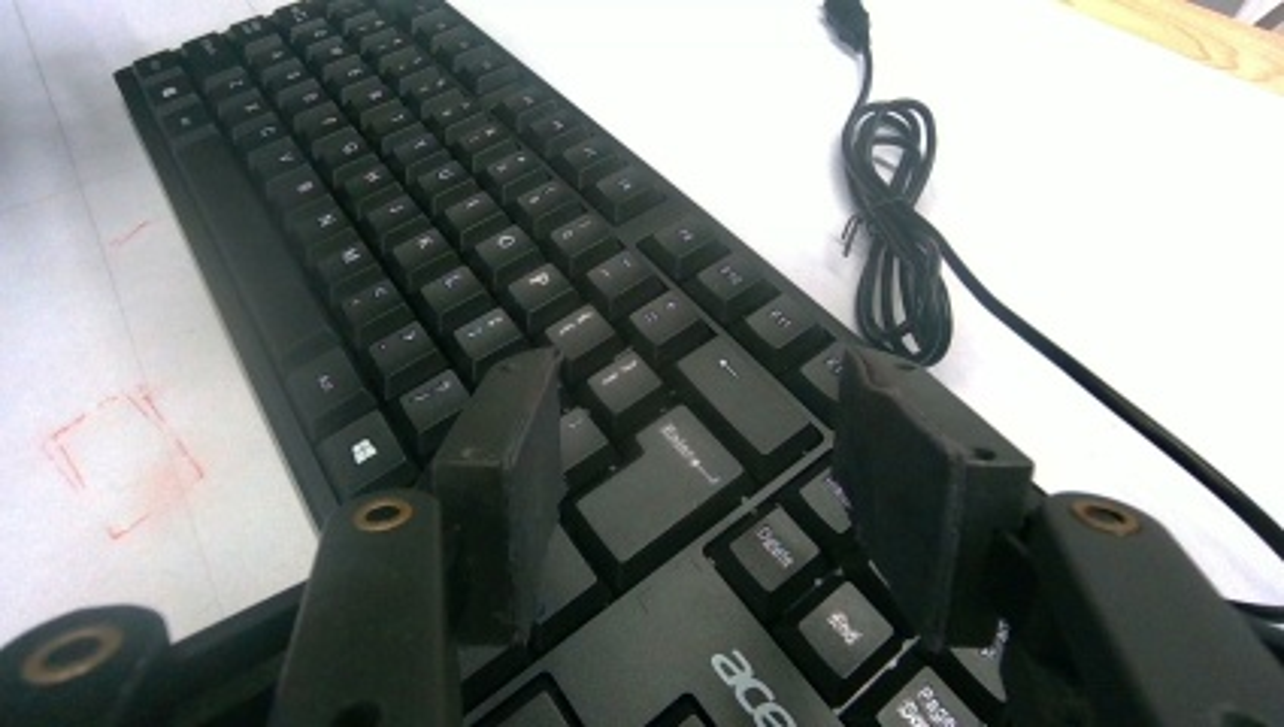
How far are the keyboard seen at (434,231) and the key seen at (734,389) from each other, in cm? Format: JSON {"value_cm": 9.8}
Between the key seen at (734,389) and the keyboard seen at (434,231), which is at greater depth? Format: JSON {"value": "keyboard"}
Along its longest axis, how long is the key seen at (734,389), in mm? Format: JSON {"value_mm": 34}
